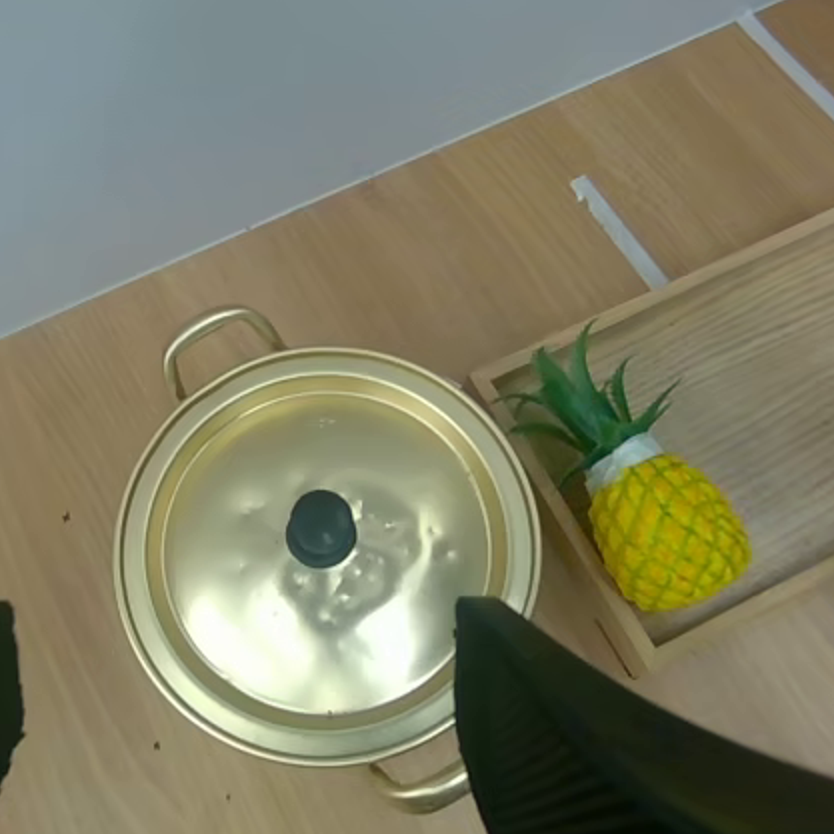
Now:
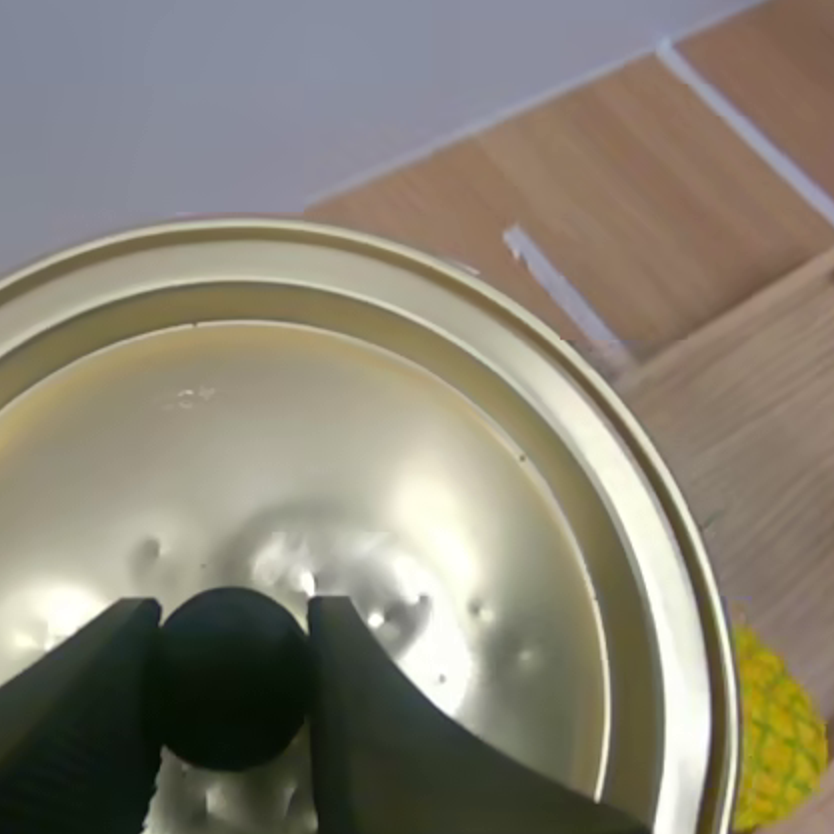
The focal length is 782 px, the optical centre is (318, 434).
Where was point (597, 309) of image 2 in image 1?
[643, 243]
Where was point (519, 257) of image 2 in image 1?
[581, 199]
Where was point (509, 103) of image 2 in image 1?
[587, 73]
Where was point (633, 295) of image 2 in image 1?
[678, 232]
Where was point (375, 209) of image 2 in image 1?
[465, 162]
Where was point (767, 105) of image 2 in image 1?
out of view
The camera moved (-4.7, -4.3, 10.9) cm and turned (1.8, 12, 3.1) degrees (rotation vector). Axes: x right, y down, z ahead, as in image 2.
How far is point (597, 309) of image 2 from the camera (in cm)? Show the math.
In image 1: (643, 243)
Lens distortion: small
With the camera's turn undone = (643, 243) rotated by (-1.8, -12, -3.1) degrees = (453, 268)
Parallax in x = 453 − 597 = -144 px
Pixels from centre = 453 − 318 = 135 px
Depth = (focal length × move right − pixels from centre × move ahead) ÷ parallax = (782 × (-4.7) − 135 × 10.9) ÷ (-144) = (-3675.4 − 1471.5) ÷ (-144) = -5146.9 ÷ (-144) = 35.7 cm
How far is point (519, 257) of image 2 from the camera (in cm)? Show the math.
In image 1: (581, 199)
Lens distortion: small
With the camera's turn undone = (581, 199) rotated by (-1.8, -12, -3.1) degrees = (395, 227)
Parallax in x = 395 − 519 = -124 px
Pixels from centre = 395 − 318 = 77 px
Depth = (focal length × move right − pixels from centre × move ahead) ÷ parallax = (782 × (-4.7) − 77 × 10.9) ÷ (-124) = (-3675.4 − 839.3) ÷ (-124) = -4514.7 ÷ (-124) = 36.4 cm
